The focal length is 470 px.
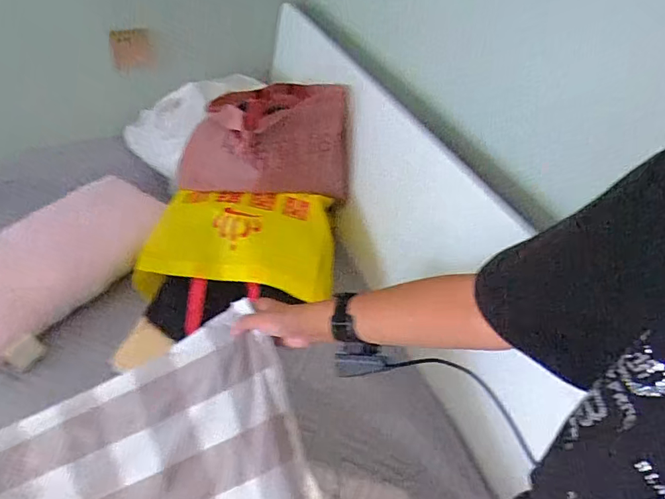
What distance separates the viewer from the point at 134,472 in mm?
611

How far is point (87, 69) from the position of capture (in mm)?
1178

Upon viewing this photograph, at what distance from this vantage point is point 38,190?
50.15 inches

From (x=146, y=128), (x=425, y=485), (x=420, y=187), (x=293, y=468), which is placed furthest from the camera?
(x=146, y=128)

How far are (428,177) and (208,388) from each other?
0.54 metres

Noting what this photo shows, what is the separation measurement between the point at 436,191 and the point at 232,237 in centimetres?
39.8

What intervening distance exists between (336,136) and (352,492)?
64.2cm

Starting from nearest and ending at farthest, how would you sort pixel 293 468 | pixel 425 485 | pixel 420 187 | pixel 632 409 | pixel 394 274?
pixel 632 409, pixel 293 468, pixel 425 485, pixel 420 187, pixel 394 274

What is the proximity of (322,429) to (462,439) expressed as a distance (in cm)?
24.5

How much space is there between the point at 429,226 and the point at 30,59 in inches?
42.62

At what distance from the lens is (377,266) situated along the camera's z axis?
3.376ft

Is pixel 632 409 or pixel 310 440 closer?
pixel 632 409

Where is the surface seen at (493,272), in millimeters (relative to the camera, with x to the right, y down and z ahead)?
(133, 19, 393)

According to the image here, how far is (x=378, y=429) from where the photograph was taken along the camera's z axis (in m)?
0.81

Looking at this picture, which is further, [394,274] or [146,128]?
[146,128]

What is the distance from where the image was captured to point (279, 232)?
3.008 ft

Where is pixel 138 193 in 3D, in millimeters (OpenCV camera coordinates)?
(-458, -133, 1081)

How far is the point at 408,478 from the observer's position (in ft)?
2.55

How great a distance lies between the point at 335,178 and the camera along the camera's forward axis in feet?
3.21

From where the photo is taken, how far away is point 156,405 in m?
0.63

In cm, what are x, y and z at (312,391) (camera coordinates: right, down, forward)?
(-3.6, 25.3, 82.7)

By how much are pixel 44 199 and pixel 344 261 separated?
88.7cm

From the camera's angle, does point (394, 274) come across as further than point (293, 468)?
Yes
